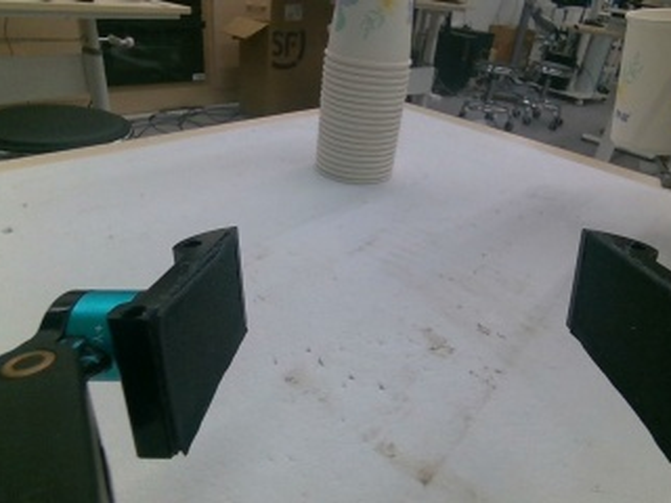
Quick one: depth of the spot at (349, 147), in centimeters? 38.3cm
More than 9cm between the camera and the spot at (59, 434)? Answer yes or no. no
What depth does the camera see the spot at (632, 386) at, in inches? 3.2in
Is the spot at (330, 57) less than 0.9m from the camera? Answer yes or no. yes
